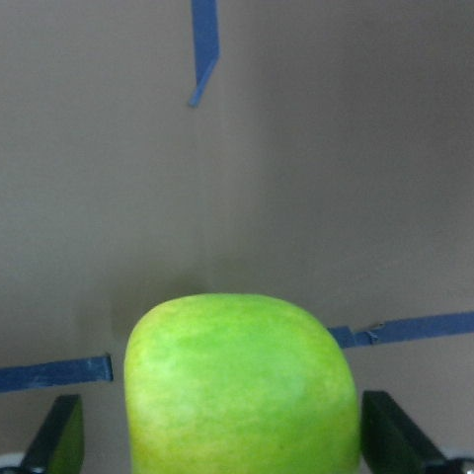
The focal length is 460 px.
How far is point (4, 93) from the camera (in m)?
0.167
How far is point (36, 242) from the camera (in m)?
0.177
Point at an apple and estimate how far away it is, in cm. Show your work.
Pixel: (240, 386)
Opposite edges: (124, 383), (354, 383)
Span in pixels = 354 - 124 = 230 px
Physical span: about 7.2 cm
Depth = focal length * physical span / span in pixels = 460 * 7.2 / 230 = 14.4 cm
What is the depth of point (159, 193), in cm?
17.8
